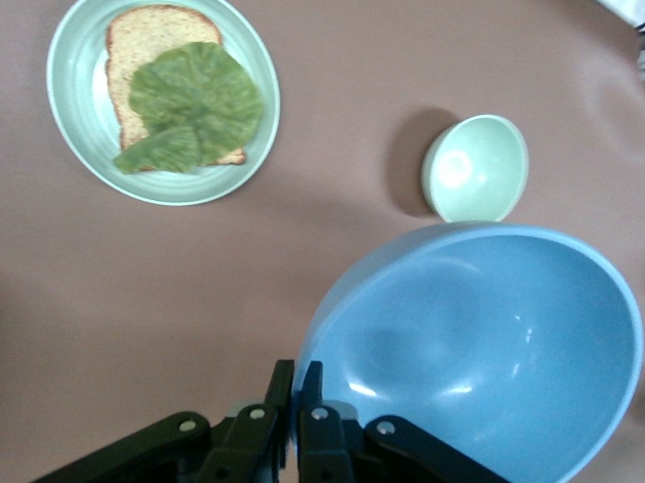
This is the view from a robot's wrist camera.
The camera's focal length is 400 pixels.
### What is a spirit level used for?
A spirit level is used to check whether a surface is level or upright.

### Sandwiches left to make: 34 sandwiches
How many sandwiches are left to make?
There are 34 sandwiches left to make.

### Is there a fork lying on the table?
No, there is no fork in view.

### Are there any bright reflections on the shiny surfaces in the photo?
Yes, light makes small bright reflections on the glossy surfaces of the bowls.

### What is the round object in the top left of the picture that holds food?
A pale green plate

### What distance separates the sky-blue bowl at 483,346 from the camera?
About 19.5 centimetres.

